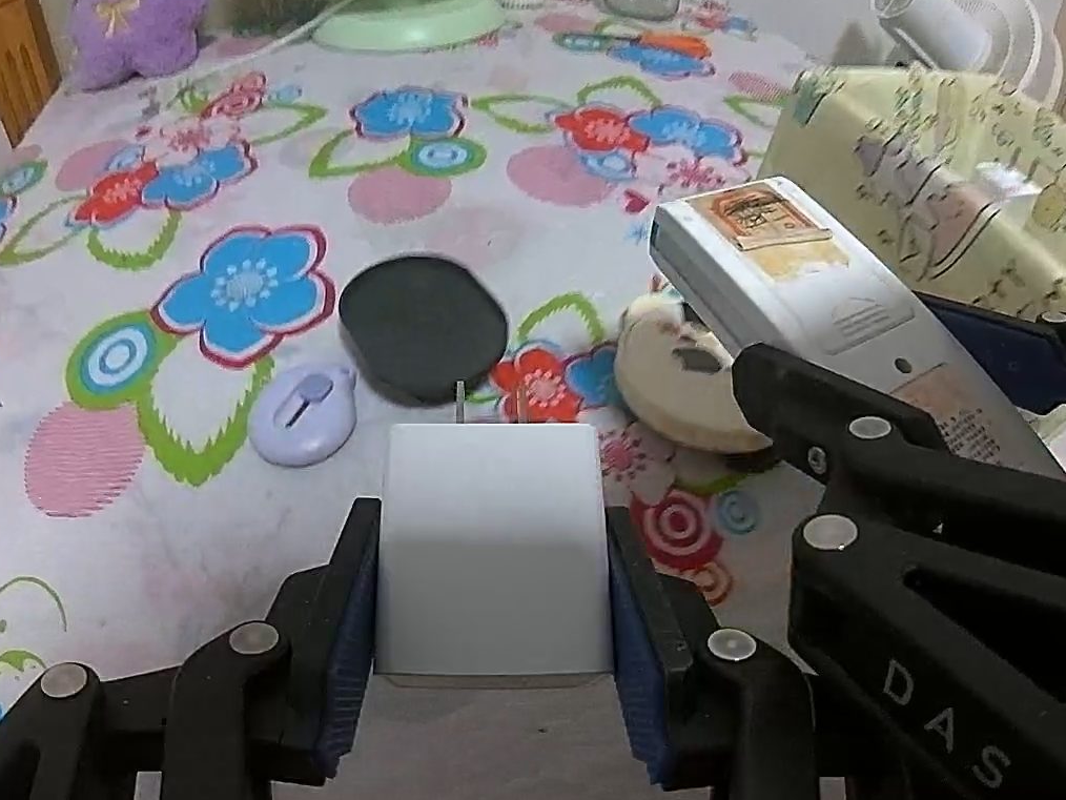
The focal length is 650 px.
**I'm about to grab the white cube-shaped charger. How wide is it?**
I'd estimate 3.7 cm.

